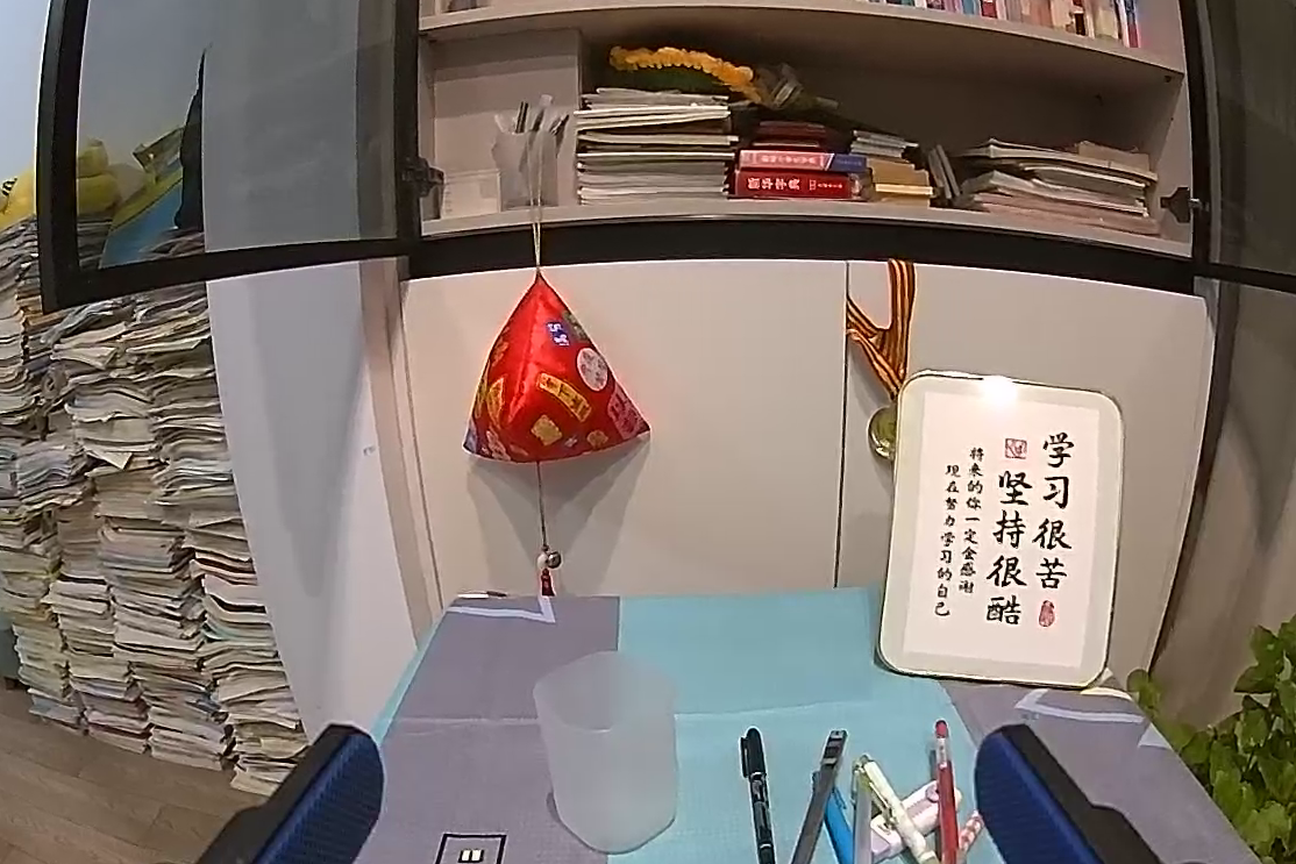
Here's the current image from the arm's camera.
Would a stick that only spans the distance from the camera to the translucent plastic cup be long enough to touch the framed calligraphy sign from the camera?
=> No
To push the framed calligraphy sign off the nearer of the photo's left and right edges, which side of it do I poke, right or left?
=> Left
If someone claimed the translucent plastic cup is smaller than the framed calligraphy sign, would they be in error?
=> No
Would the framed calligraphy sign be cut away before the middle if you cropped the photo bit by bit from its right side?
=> Yes
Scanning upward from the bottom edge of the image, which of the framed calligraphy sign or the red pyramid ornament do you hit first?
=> The framed calligraphy sign
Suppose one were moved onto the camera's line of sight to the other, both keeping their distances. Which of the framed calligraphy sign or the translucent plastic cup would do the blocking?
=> The translucent plastic cup
